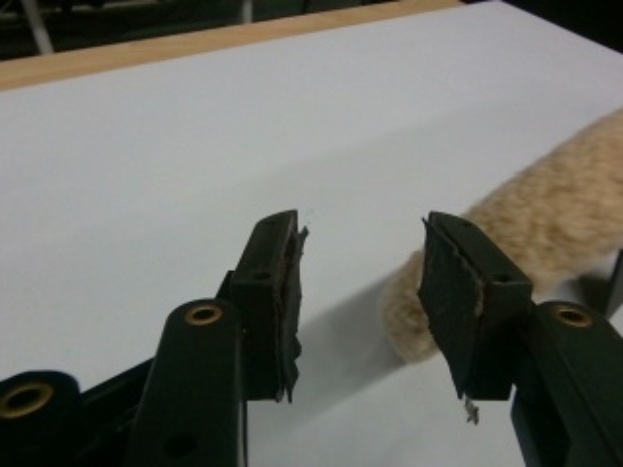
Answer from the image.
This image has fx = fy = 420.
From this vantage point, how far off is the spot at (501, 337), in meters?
0.075
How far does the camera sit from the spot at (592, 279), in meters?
0.238
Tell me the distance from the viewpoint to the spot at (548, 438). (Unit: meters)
0.063
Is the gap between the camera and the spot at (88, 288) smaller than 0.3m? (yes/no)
Yes
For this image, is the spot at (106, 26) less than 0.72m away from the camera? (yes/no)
No
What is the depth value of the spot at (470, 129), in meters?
0.338
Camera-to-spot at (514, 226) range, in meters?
0.110
